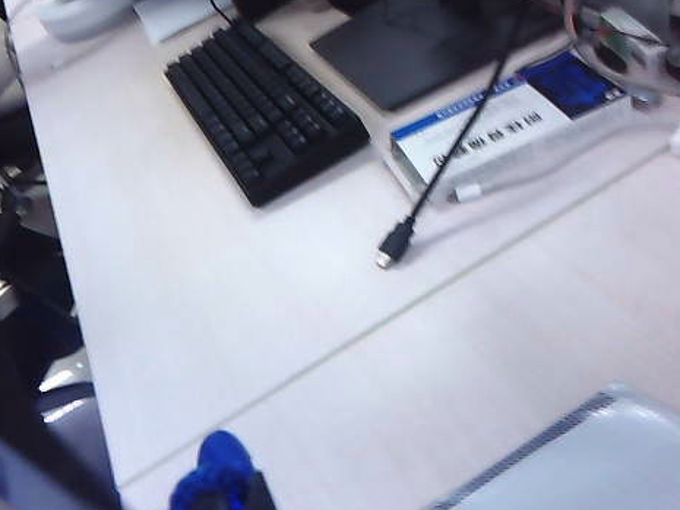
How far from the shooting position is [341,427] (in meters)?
0.457

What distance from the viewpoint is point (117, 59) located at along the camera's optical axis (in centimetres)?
104.1

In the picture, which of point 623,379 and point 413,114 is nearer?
point 623,379

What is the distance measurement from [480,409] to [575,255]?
0.143 m

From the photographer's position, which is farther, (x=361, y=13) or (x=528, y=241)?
(x=361, y=13)

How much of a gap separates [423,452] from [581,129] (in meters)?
0.310

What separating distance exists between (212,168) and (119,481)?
360mm

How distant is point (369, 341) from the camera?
1.637 ft

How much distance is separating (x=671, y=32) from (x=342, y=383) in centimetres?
42.6

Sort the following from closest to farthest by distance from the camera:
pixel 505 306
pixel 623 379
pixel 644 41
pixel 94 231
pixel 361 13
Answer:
pixel 623 379
pixel 505 306
pixel 644 41
pixel 94 231
pixel 361 13

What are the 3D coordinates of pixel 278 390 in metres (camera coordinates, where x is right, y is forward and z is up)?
(-0.045, 0.494, -0.100)

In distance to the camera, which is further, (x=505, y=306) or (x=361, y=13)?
(x=361, y=13)

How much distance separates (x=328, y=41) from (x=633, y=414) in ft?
1.948

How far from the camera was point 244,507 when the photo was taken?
8.9 cm

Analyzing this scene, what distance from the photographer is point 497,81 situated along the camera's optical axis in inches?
25.91

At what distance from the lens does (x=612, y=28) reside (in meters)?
0.629

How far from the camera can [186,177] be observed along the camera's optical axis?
733 mm

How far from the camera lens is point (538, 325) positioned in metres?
0.465

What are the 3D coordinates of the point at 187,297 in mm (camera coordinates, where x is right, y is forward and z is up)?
(-137, 594, -38)

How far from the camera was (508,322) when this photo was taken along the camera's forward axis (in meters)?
0.475

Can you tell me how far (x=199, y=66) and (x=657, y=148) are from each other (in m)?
0.562

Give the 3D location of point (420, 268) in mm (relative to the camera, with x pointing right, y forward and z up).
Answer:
(64, 533, -10)

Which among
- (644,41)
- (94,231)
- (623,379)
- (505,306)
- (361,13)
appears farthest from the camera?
(361,13)
